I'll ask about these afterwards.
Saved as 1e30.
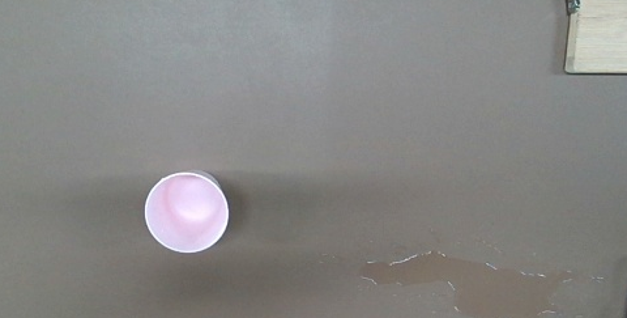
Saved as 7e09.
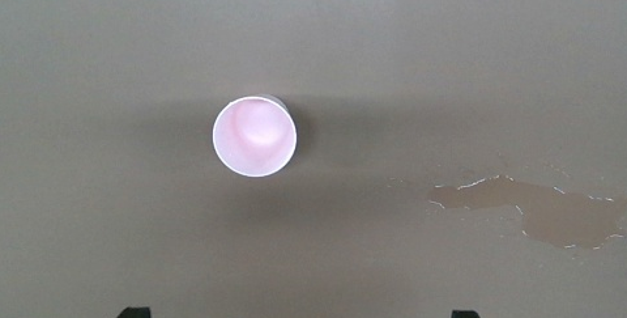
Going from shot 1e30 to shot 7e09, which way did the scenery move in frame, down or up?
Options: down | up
up
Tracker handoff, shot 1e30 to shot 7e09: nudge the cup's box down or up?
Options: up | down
up
